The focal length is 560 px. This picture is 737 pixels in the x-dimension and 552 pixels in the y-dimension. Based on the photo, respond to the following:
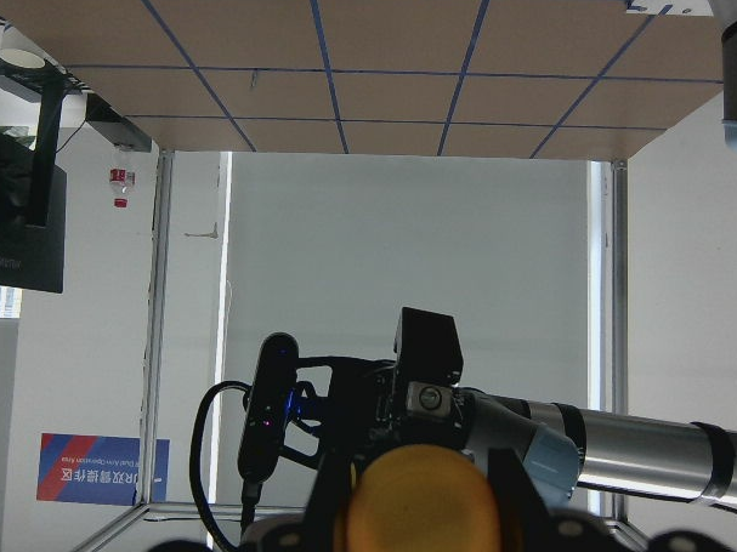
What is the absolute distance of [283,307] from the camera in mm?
2568

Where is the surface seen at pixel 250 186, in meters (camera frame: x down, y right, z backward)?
(-0.415, -0.543, -2.619)

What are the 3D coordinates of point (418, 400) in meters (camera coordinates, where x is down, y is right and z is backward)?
(0.054, 0.022, -0.245)

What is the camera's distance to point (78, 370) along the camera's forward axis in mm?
2560

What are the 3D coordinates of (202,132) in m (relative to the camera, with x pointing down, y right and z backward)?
(-0.338, -0.392, -1.341)

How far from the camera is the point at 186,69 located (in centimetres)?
101.6

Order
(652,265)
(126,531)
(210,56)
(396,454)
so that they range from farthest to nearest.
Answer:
(652,265) → (126,531) → (210,56) → (396,454)

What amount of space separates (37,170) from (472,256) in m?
1.777

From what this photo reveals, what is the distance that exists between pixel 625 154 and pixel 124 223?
2137 mm

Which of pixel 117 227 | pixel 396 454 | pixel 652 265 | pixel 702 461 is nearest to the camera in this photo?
pixel 396 454

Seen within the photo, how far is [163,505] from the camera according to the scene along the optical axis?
1417 millimetres

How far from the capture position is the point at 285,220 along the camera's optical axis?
2.595m

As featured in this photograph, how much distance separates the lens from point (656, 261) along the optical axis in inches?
95.48

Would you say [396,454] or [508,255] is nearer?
[396,454]

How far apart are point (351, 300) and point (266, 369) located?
7.260 feet

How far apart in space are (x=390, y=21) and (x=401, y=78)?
191mm

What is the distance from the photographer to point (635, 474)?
550 millimetres

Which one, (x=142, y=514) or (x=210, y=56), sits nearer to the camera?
(x=210, y=56)

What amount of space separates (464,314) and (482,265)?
23.9 centimetres

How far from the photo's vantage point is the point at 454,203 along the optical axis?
256.0 cm

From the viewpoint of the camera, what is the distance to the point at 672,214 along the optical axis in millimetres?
2435

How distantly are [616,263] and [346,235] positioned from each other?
1403mm

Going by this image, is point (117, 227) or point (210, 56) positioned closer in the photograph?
point (210, 56)
